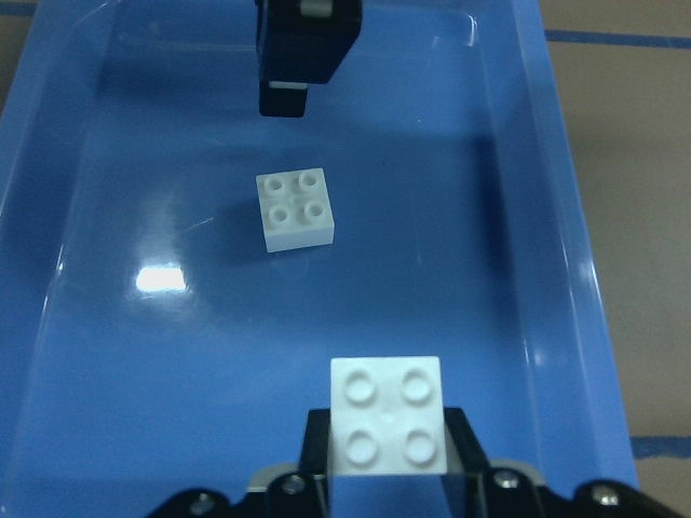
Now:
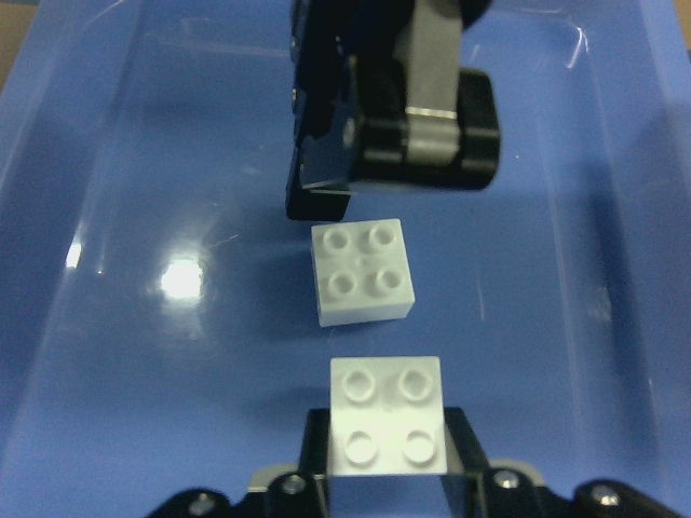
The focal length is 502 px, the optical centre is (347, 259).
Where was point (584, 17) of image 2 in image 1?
[476, 6]
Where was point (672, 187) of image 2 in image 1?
[530, 132]
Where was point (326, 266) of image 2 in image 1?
[267, 203]
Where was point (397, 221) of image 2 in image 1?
[320, 169]
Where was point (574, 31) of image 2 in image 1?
[468, 18]
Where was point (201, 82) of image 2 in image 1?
[166, 75]
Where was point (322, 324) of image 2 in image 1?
[269, 250]
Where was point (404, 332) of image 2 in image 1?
[332, 255]
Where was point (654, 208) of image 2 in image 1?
[521, 150]
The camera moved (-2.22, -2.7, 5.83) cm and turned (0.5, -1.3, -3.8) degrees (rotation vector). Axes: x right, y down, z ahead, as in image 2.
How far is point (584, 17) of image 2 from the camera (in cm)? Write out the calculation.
In image 1: (476, 6)
Lens distortion: small
Corrected for the turn = (476, 6) rotated by (-0.5, 1.3, 3.8) degrees = (504, 19)
Shift in x = 504 - 584 = -80 px
Pixels from centre = 504 - 347 = 157 px
Depth = (focal length * move right - pixels from centre * move ahead) / shift = (502 * (-2.22) - 157 * 5.83) / (-80) = (-1114.44 - 915.31) / (-80) = -2029.75 / (-80) = 25.4 cm
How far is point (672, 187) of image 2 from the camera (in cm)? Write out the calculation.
In image 1: (530, 132)
Lens distortion: small
Corrected for the turn = (530, 132) rotated by (-0.5, 1.3, 3.8) degrees = (551, 148)
Shift in x = 551 - 672 = -121 px
Pixels from centre = 551 - 347 = 204 px
Depth = (focal length * move right - pixels from centre * move ahead) / shift = (502 * (-2.22) - 204 * 5.83) / (-121) = (-1114.44 - 1189.32) / (-121) = -2303.76 / (-121) = 19.0 cm
